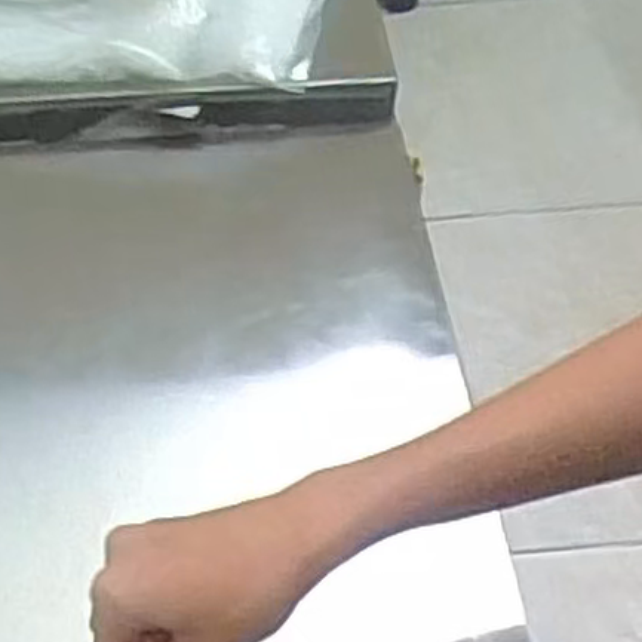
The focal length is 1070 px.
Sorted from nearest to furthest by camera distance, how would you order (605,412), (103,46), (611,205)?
(605,412) → (103,46) → (611,205)

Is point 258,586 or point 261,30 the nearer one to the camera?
point 258,586

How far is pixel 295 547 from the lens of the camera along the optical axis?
40.3 centimetres

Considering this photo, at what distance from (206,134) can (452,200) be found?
123.3 cm

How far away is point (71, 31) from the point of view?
0.711m

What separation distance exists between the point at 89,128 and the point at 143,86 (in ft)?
0.163

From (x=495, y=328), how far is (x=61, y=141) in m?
1.276

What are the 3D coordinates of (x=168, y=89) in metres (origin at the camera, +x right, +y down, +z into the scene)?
(-0.104, -0.157, 0.715)

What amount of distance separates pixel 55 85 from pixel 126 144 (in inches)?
2.47

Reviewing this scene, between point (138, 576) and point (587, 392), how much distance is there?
18.3 centimetres

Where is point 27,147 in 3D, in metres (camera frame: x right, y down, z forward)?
(-0.207, -0.122, 0.737)

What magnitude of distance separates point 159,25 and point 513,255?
1.234m

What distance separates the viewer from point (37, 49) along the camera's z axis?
2.333 feet

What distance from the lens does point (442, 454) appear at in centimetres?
40.5

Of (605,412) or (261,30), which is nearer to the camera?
(605,412)

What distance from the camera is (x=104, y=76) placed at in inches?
28.16

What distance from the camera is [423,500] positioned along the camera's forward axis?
0.404m

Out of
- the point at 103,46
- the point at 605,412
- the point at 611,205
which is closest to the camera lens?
the point at 605,412

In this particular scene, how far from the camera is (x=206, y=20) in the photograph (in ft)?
2.394

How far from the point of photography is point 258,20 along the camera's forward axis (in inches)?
29.46

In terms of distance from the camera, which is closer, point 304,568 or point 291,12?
point 304,568

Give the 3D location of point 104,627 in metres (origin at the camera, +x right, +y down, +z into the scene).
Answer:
(-0.084, 0.118, 0.412)

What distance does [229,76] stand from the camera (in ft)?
2.355
